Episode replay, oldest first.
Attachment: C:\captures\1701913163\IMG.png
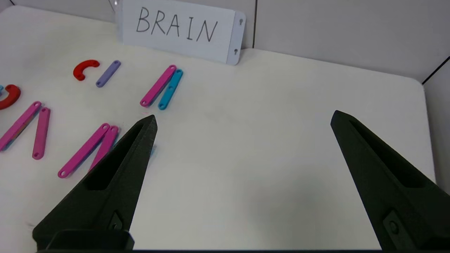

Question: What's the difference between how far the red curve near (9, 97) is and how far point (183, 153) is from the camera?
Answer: 9 cm.

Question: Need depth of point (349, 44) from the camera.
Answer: 49 cm.

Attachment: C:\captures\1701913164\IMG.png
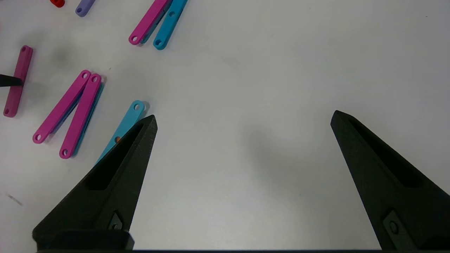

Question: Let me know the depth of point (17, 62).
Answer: 40 cm.

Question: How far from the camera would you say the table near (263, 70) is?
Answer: 30 cm.

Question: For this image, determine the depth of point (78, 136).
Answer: 32 cm.

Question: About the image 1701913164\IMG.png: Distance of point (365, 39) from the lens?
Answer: 28 cm.

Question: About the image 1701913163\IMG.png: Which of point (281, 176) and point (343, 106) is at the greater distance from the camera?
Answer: Point (343, 106).

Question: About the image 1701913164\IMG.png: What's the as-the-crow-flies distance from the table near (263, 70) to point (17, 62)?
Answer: 43 cm.

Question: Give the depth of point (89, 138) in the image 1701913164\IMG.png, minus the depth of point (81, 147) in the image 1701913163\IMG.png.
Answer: -12 cm.

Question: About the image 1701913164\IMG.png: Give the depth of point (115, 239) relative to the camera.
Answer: 6 cm.

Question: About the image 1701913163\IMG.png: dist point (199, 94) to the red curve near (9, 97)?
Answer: 44 cm.

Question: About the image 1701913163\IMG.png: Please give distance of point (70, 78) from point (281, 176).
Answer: 55 cm.

